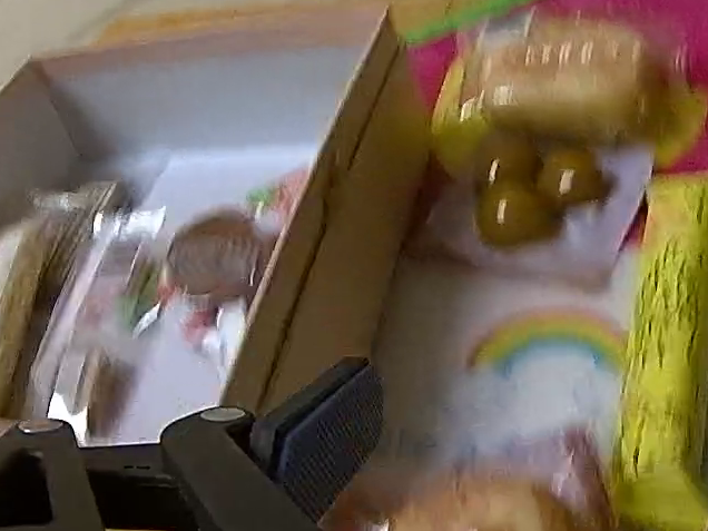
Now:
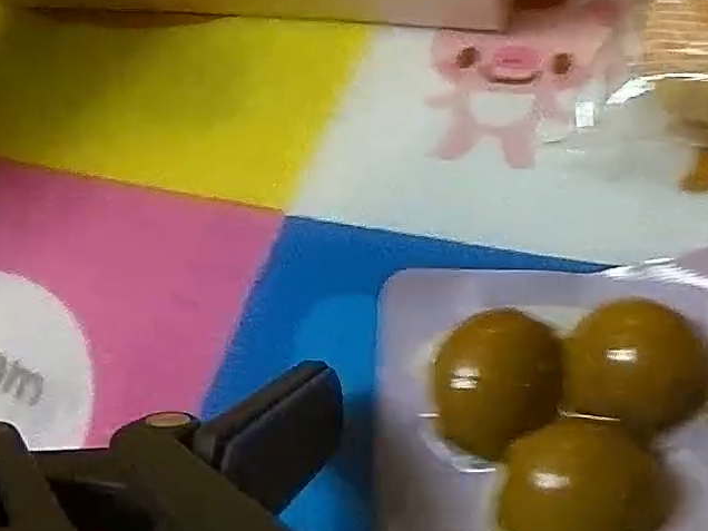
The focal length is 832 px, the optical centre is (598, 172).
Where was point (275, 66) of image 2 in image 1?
out of view
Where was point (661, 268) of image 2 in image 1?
out of view
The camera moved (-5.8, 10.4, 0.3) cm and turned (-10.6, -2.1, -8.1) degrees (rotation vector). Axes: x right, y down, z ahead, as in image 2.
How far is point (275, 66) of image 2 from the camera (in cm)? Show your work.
Same point in image 1: out of view, so can't triangulate
Depth by eye ≈ 21.8 cm
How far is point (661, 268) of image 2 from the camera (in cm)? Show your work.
Same point in image 1: out of view, so can't triangulate
Depth by eye ≈ 17.3 cm
